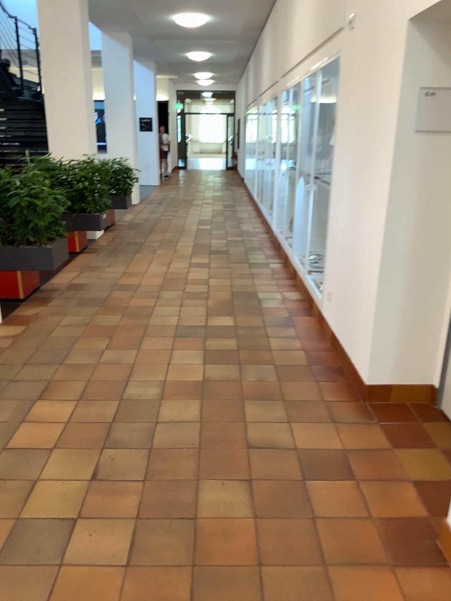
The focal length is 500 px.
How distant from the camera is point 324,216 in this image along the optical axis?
4.51m

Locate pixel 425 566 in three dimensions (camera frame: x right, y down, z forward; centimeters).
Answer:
(77, 104, 191)

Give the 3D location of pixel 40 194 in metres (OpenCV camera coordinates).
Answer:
(-1.74, -0.94, 4.72)

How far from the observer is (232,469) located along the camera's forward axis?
8.02 feet

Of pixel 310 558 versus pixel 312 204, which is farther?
pixel 312 204

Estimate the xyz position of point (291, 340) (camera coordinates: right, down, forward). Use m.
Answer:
(0.53, 0.37, 3.97)

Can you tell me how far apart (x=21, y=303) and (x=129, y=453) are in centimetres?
269

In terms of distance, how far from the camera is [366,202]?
2.98m

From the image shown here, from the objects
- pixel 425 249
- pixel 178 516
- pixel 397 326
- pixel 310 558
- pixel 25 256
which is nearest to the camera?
pixel 310 558

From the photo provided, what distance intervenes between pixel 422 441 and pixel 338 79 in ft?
8.27

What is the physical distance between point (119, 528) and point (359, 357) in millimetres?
1768

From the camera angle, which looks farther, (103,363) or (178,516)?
(103,363)

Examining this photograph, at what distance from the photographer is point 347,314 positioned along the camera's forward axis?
11.5ft

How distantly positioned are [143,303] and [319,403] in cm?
227

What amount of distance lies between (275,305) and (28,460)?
2.83m

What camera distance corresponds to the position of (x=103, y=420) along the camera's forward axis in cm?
283

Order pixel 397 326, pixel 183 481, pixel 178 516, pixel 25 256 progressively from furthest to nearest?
pixel 25 256
pixel 397 326
pixel 183 481
pixel 178 516

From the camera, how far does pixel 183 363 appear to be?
353cm

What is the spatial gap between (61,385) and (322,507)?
5.95 ft

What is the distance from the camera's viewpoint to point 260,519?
7.00 ft

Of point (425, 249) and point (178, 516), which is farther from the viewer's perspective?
point (425, 249)

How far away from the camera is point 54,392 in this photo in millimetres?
3107

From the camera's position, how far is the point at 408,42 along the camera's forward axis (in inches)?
100
